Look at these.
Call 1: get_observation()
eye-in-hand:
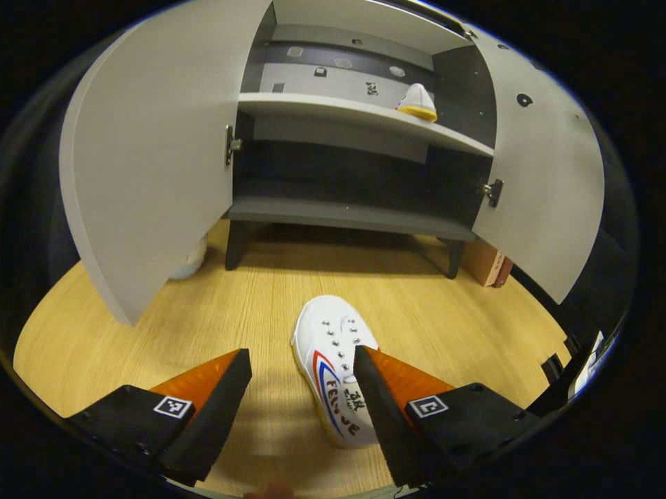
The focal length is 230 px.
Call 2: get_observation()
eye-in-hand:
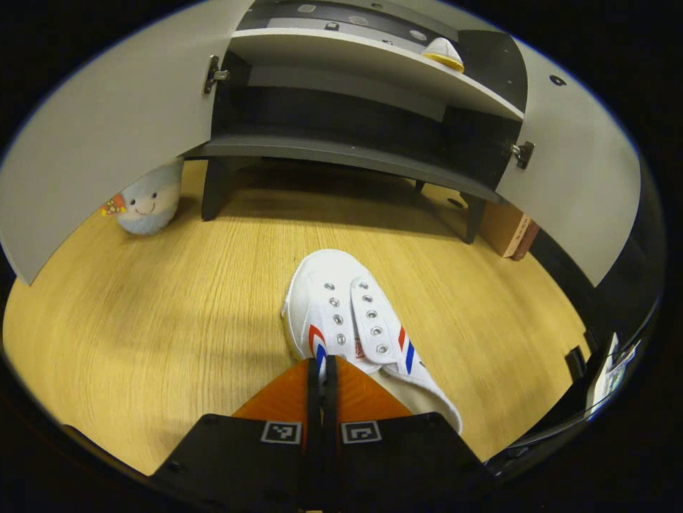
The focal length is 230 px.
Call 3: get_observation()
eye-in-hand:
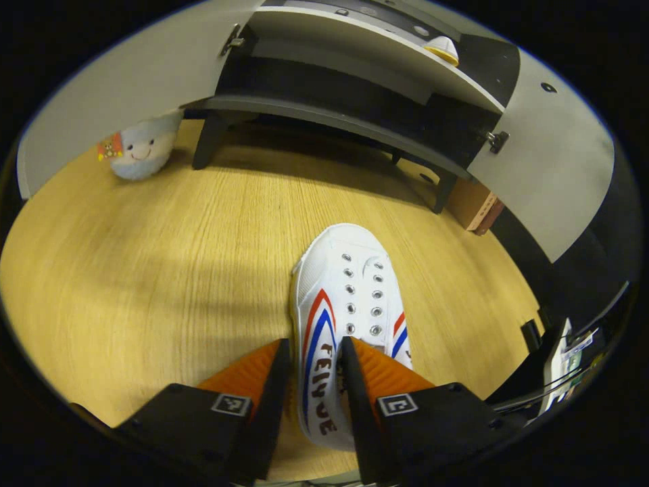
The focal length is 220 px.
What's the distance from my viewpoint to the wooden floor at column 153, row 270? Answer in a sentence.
Along the camera's viewing axis, the wooden floor at column 153, row 270 is 6.0 inches out.

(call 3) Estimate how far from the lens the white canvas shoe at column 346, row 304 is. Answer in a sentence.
The camera is separated from the white canvas shoe at column 346, row 304 by 6.3 inches.

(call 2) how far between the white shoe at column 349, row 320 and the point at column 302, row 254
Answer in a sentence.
Taking depth into account, the white shoe at column 349, row 320 and the point at column 302, row 254 are 5.2 inches apart.

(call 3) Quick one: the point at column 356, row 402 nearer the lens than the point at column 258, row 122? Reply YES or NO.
YES

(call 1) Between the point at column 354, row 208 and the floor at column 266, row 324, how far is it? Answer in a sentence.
The Euclidean distance from the floor at column 266, row 324 to the point at column 354, row 208 measures 10.5 inches.

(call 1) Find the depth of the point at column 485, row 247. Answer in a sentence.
From where the picture was taken, the point at column 485, row 247 is about 17.8 inches away.

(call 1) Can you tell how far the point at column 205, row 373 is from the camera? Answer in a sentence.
The distance between the camera and the point at column 205, row 373 comes out to 3.5 inches.

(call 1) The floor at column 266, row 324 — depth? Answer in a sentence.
Along the camera's viewing axis, the floor at column 266, row 324 is 10.8 inches out.

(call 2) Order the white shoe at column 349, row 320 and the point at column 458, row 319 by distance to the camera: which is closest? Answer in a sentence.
Between the white shoe at column 349, row 320 and the point at column 458, row 319, the lens is nearest to the white shoe at column 349, row 320.

